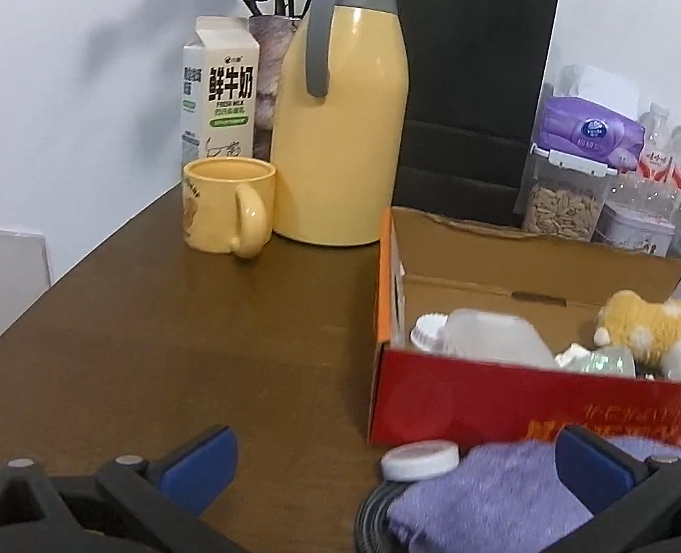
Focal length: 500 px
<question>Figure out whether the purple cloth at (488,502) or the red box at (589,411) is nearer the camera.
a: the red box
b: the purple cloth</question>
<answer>b: the purple cloth</answer>
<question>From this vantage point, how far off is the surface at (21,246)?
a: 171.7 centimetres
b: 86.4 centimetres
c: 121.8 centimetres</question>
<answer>b: 86.4 centimetres</answer>
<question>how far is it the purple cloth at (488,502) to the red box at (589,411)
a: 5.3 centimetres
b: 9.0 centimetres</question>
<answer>b: 9.0 centimetres</answer>
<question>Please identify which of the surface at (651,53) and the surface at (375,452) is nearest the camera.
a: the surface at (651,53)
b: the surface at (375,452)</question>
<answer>b: the surface at (375,452)</answer>
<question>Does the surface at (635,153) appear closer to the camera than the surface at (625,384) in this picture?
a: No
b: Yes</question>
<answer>a: No</answer>
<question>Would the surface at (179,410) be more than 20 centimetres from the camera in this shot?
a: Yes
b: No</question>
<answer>a: Yes</answer>
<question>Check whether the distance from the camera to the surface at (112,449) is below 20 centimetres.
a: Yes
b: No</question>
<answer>b: No</answer>
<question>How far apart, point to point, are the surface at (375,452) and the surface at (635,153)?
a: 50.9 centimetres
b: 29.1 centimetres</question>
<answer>a: 50.9 centimetres</answer>
